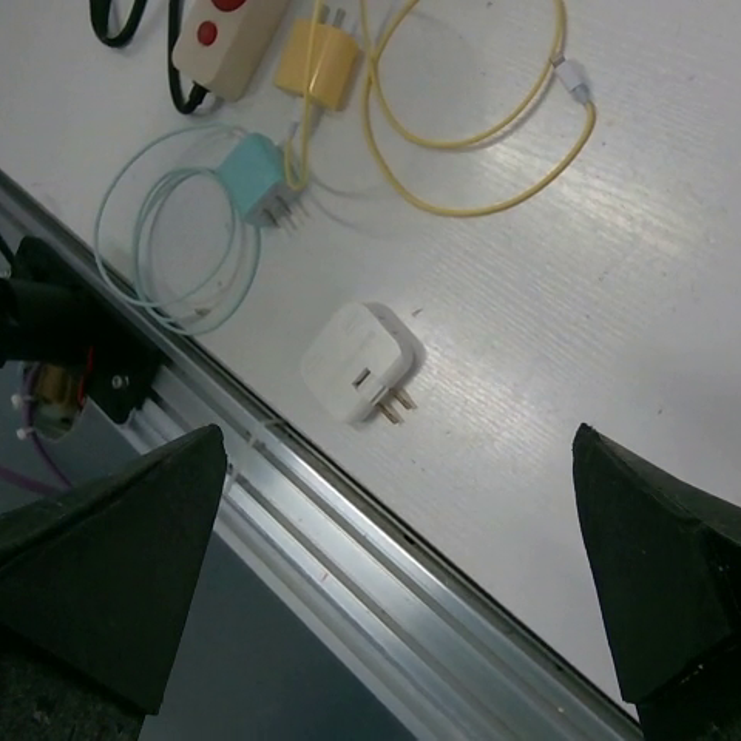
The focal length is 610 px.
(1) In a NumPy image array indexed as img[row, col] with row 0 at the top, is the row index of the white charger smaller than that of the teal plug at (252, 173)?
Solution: No.
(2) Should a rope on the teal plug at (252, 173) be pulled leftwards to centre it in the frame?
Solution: No.
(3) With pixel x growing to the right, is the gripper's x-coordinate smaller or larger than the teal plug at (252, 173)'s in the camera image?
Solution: Larger.
